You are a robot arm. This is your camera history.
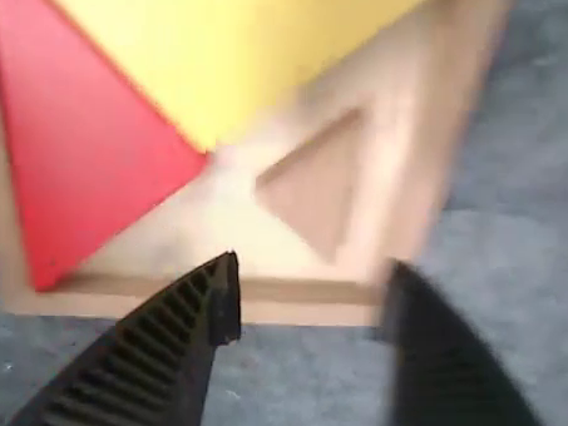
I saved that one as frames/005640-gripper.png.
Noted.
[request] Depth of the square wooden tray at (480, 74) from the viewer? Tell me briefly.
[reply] It's about 0.139 m away.
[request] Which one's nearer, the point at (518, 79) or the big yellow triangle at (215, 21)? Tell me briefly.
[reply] Closer: the big yellow triangle at (215, 21)
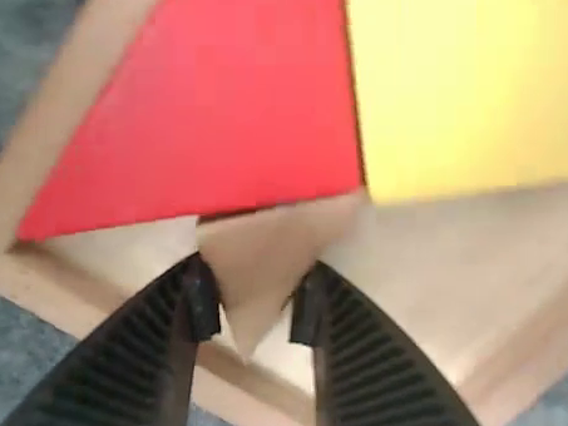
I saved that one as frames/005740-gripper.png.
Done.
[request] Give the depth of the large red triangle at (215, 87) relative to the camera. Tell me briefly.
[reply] 0.098 m, roughly.
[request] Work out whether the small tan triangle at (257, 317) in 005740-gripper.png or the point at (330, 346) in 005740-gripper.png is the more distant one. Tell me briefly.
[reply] The farther one is the small tan triangle at (257, 317) in 005740-gripper.png.
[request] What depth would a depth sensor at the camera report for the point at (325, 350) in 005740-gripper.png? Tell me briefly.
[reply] I'd estimate 0.097 m.
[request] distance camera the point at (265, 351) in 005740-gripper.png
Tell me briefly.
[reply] The depth is 0.130 m.
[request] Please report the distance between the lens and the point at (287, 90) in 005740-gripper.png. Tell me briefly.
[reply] Somewhere near 0.098 m.
